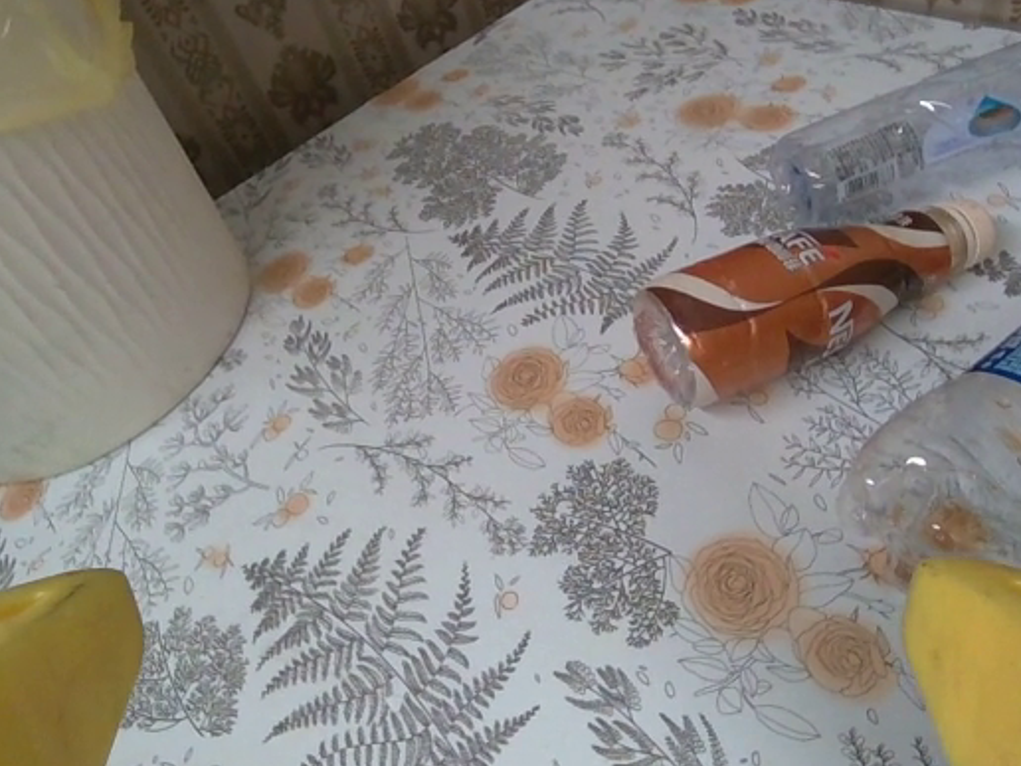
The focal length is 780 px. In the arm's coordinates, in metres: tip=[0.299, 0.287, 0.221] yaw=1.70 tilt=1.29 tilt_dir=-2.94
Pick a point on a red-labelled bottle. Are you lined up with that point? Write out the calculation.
Red-labelled bottle: at (741, 317)
Going straight down, the gripper lands: below the image
Gap right in the image ~ 0.056 m
Gap up in the image ~ 0.179 m
Image right, in the arm's axes = (cos(yaw), sin(yaw)) = (cos(1.70), sin(1.70)) = (-0.129, 0.992)
Image up, in the arm's axes = (-sin(yaw), cos(yaw)) = (-0.992, -0.129)
Move = gap right * image right + gap up * image up = 0.056 * (-0.129, 0.992) + 0.179 * (-0.992, -0.129) = (-0.185, 0.032) m
New position = tip + move = (0.299, 0.287) + (-0.185, 0.032) = (0.114, 0.319) m
Length of the move = sqrt((-0.185)**2 + 0.032**2) = 0.188 m
Lined up (within 0.02 m)? 0.188 >= 0.02, so no
